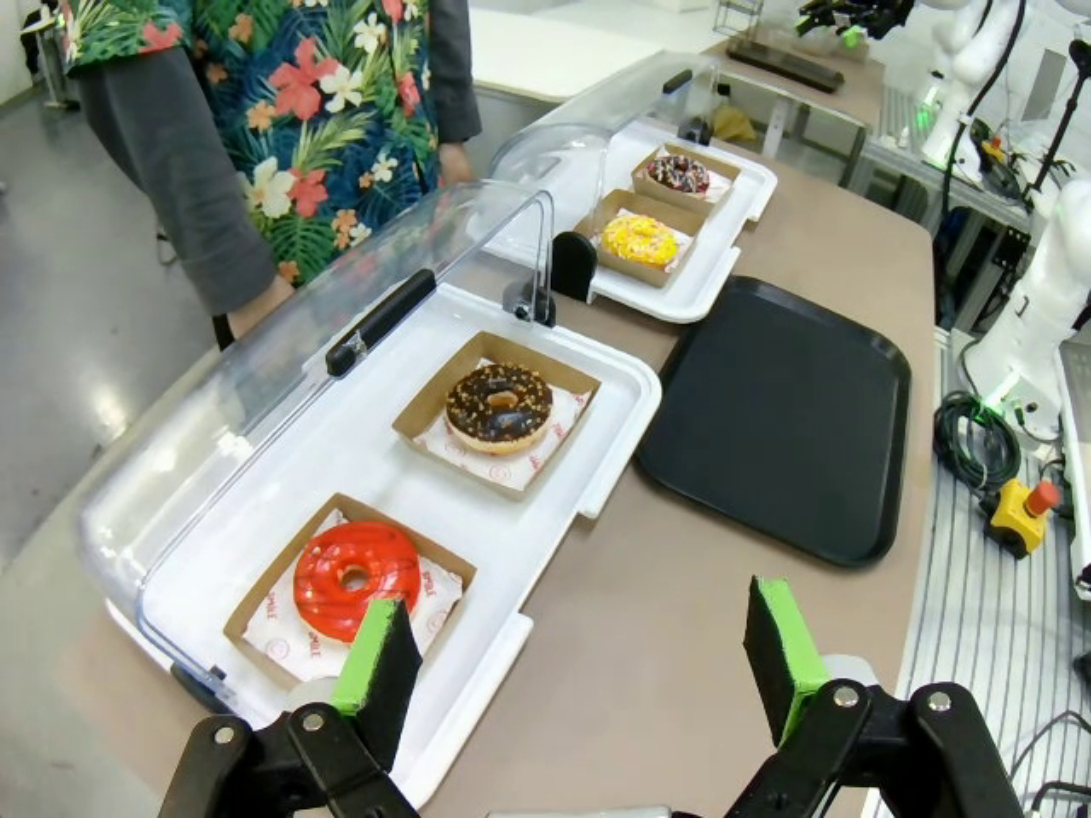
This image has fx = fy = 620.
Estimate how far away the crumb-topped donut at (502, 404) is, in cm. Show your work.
Physical size ≈ 9.1 cm
Edge pixels: (445, 408), (551, 408)
Apparent size = 551 − 445 = 106 px
Depth = focal length × physical size / apparent size = 620 × 9.1 / 106 = 53.2 cm
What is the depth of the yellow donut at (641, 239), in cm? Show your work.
Physical size ≈ 8.9 cm
Edge pixels: (606, 230), (677, 248)
Apparent size = √((677 − 606)² + (248 − 230)²) = 73 px
Depth = focal length × physical size / apparent size = 620 × 8.9 / 73 = 75.6 cm
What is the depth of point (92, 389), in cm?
160.8
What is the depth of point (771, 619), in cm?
11.8
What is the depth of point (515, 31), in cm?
152.0
